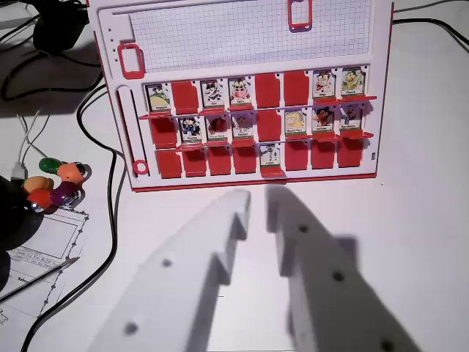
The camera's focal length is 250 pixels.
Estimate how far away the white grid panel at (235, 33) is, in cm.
25.6
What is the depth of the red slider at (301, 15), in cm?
25.0
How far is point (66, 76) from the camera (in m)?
0.44
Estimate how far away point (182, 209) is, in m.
0.32
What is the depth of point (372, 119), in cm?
28.6
